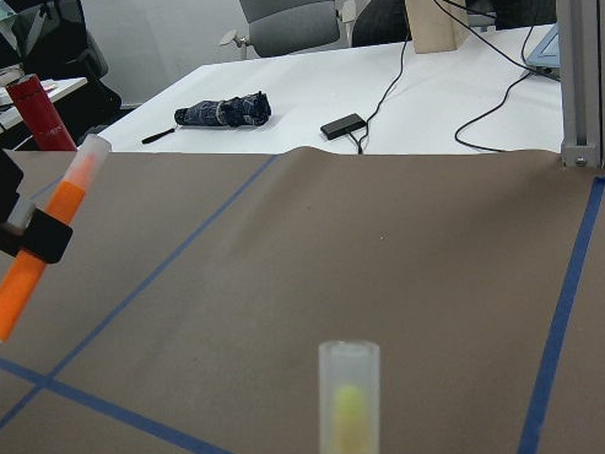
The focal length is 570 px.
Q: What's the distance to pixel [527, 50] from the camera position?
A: About 106.4 centimeters.
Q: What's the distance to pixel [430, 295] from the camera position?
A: About 46.0 centimeters.
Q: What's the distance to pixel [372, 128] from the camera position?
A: About 99.3 centimeters.
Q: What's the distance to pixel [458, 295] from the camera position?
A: About 45.0 centimeters.
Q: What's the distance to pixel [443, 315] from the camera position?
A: About 43.7 centimeters.
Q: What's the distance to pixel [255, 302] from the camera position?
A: About 51.9 centimeters.
